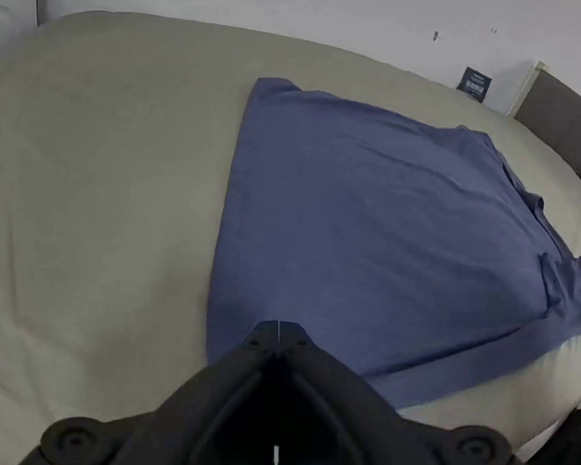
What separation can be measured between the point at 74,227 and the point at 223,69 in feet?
1.402

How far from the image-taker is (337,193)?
1.090 feet

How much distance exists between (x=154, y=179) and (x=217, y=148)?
8.9 cm

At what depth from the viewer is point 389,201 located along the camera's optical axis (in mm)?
346

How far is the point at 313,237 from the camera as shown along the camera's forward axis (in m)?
0.286

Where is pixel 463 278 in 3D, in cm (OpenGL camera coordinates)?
(20.1, -5.7, -30.2)

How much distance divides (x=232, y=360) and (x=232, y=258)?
0.168m

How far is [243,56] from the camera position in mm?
582

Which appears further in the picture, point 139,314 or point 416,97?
point 416,97

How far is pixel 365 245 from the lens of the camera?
0.297 metres

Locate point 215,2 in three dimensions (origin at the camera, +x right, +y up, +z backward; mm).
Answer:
(-261, 802, -786)

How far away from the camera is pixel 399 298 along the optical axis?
0.269 metres

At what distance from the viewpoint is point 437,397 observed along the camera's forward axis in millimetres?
212

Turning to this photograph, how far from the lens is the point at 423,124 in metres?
0.518

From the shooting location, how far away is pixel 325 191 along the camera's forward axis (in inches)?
12.93

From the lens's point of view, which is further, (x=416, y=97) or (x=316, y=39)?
(x=316, y=39)

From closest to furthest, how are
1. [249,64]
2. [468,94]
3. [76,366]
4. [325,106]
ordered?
1. [76,366]
2. [325,106]
3. [249,64]
4. [468,94]

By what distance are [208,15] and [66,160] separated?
2.935 ft

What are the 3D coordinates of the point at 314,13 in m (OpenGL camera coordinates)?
(0.093, 0.781, -0.843)

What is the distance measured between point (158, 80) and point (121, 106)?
0.108m

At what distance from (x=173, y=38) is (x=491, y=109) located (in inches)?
49.14

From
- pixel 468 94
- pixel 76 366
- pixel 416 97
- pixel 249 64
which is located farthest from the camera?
pixel 468 94
